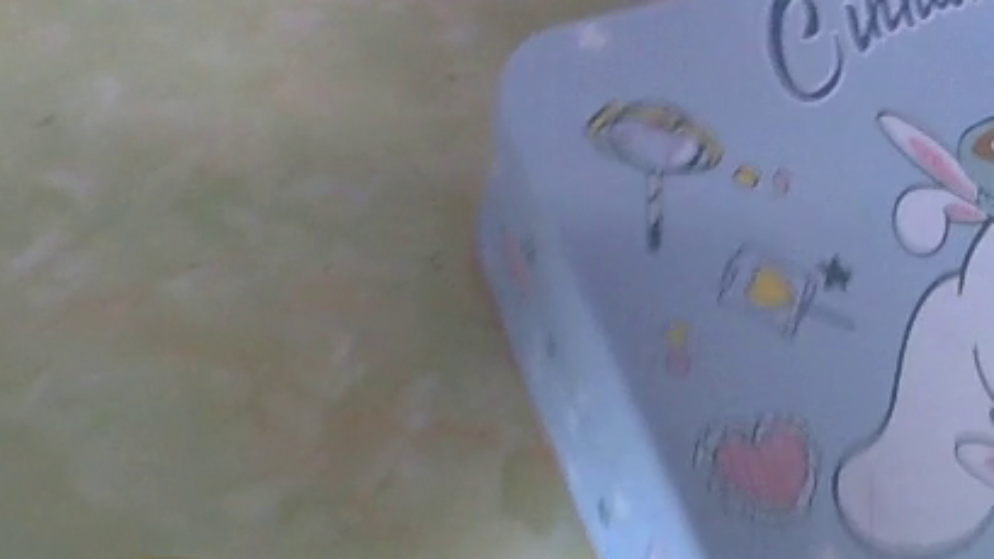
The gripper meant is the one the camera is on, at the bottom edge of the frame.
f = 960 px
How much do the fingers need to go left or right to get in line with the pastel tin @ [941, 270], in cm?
5.2 cm right.

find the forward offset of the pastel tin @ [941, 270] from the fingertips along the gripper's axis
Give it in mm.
74 mm from the fingertips.

